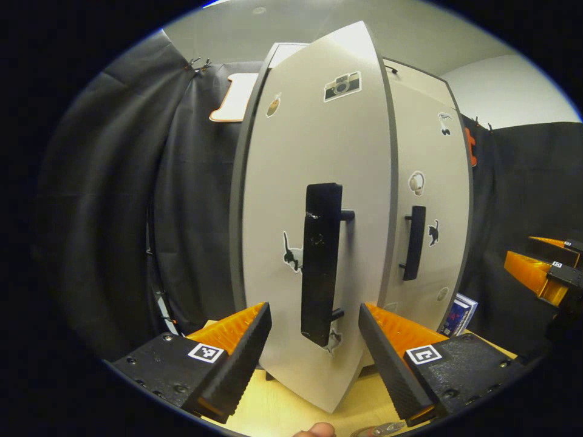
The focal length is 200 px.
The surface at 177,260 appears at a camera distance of 68.0 cm.
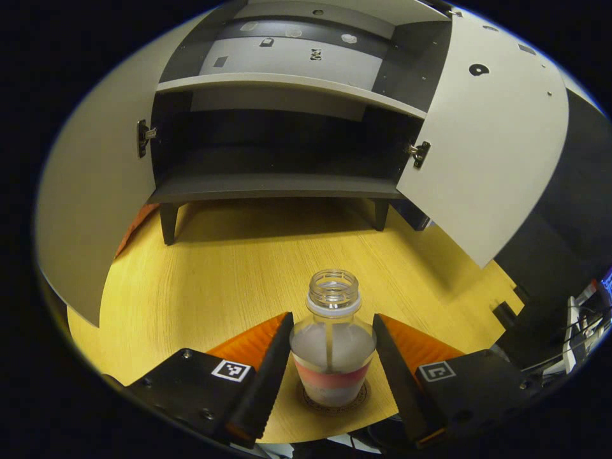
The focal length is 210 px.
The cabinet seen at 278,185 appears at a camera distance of 34.5 cm.
